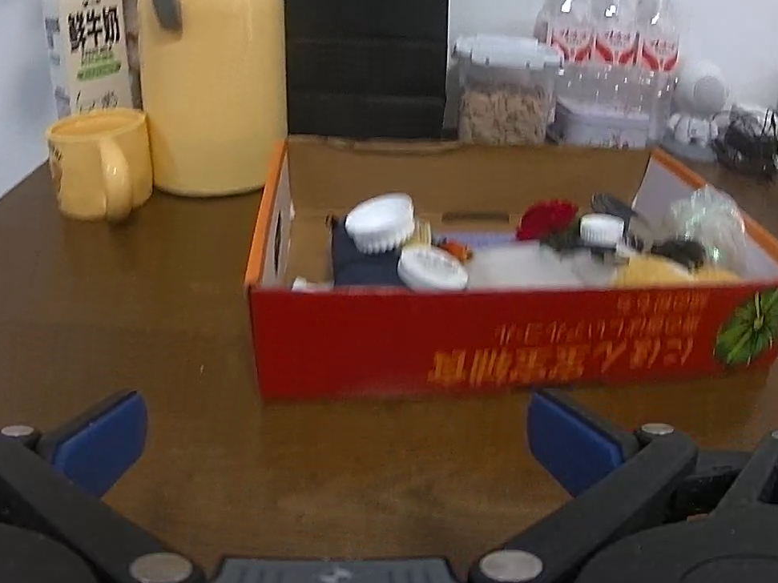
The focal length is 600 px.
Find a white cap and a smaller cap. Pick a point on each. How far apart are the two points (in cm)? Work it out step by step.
White cap: pixel (380, 223), depth ≈ 34.7 cm
Smaller cap: pixel (602, 230), depth ≈ 35.9 cm
Difference in the image plane ≈ 14.6 cm
Depth difference = 35.9 - 34.7 = 1.2 cm
Total distance = sqrt(difference in the image plane^2 + depth difference^2) = sqrt(14.6^2 + 1.2^2) = 14.6 cm
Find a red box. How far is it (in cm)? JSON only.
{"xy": [357, 339], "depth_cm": 28.1}
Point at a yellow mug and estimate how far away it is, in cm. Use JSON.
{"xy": [99, 154], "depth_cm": 46.7}
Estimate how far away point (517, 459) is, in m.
0.266
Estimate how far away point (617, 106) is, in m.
0.650
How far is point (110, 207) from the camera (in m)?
0.461
